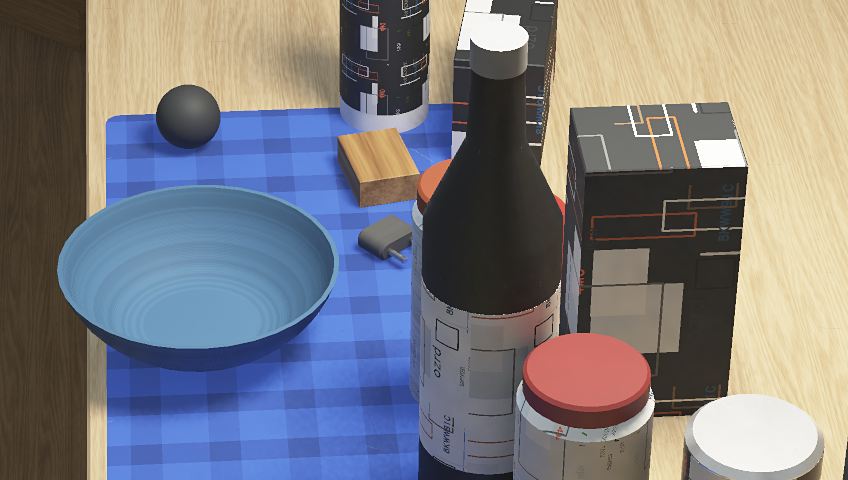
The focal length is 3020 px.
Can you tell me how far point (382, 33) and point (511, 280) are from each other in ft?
1.378

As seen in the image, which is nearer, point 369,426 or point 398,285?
point 369,426

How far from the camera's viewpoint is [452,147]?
78.45 inches

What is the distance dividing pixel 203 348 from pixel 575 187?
23.5 centimetres

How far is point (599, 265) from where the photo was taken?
5.623ft

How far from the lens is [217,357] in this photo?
176.0cm

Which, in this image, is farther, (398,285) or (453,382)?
(398,285)

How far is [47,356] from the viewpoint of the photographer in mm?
2931

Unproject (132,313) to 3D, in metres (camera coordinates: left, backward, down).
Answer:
(0.179, -1.850, 0.045)

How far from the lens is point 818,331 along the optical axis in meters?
1.854

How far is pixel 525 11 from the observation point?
6.573 ft

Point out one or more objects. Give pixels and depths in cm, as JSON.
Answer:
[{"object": "jar", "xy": [584, 411], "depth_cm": 158.0}, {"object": "box", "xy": [657, 240], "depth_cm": 170.7}]

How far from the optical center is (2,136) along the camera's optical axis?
127.83 inches

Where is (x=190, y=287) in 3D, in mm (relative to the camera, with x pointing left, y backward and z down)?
(145, -1874, 30)

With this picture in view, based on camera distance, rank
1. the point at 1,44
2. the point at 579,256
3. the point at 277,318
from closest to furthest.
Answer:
1. the point at 579,256
2. the point at 277,318
3. the point at 1,44

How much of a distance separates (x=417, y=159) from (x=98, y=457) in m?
0.364

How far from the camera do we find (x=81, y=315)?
1.775 metres

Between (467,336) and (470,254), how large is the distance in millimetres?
54
